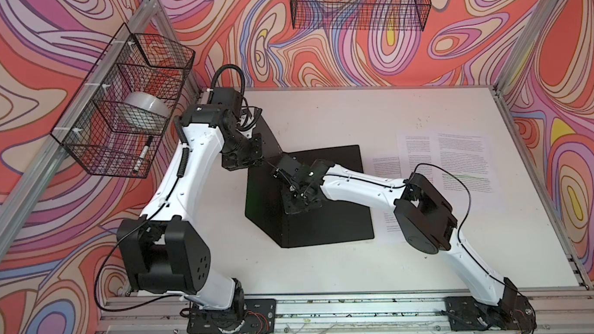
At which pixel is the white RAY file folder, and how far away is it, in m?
(352, 220), 0.901 m
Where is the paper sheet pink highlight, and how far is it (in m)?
(386, 165), 1.020 m
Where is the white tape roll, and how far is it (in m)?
(148, 102), 0.752 m
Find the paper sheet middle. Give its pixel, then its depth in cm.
(419, 153), 105.6 cm
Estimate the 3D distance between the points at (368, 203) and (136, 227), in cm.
38.7
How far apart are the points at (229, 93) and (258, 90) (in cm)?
61.2
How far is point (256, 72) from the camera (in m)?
1.223
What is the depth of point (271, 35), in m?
1.103
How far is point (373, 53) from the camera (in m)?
1.174
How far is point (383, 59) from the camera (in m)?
1.197
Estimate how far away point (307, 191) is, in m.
0.681
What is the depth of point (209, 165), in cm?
53.7
